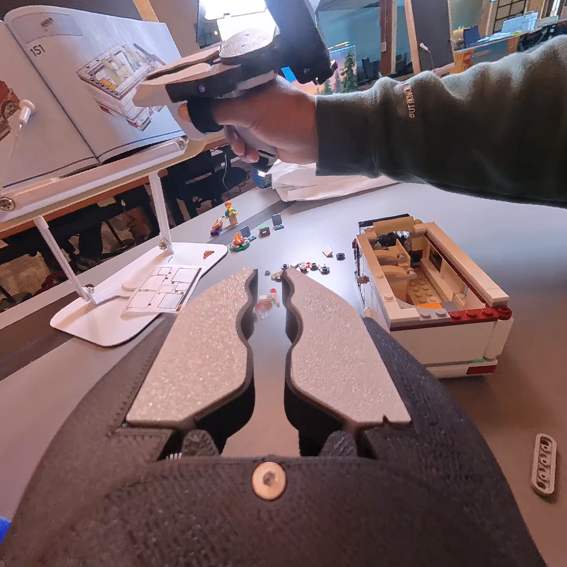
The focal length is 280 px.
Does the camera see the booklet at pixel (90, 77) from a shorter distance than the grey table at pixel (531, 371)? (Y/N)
N
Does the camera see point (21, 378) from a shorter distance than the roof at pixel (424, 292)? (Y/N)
N
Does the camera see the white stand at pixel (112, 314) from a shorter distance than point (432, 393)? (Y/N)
N
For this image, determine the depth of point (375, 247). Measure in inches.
Around 9.7 in.
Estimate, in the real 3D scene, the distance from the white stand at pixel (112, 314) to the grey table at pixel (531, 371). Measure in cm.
About 41.2 cm.
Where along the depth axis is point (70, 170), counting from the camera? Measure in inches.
The camera is 10.2 in from point (70, 170).
